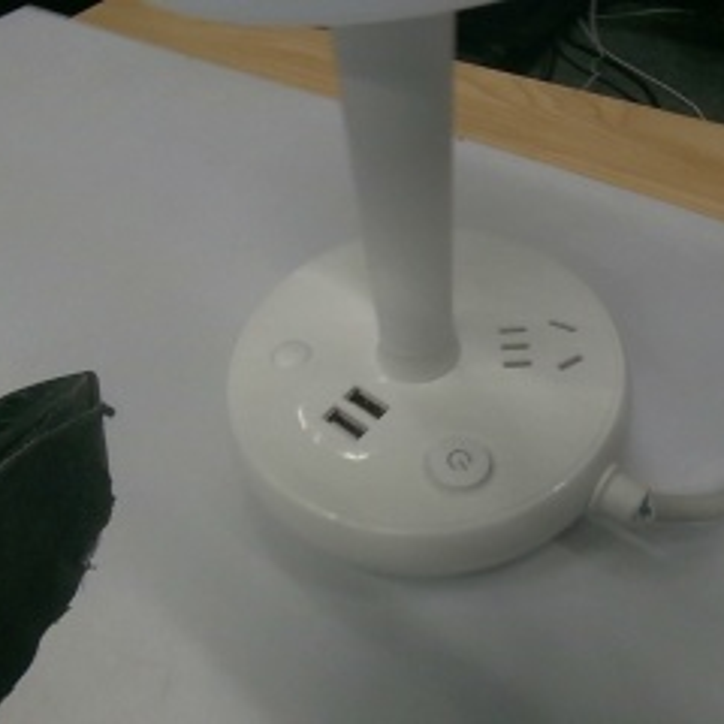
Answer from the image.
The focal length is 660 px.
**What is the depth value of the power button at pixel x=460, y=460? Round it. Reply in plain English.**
In camera coordinates, the power button at pixel x=460, y=460 has a depth of 17cm.

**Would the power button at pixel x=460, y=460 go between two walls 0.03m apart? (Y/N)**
Y

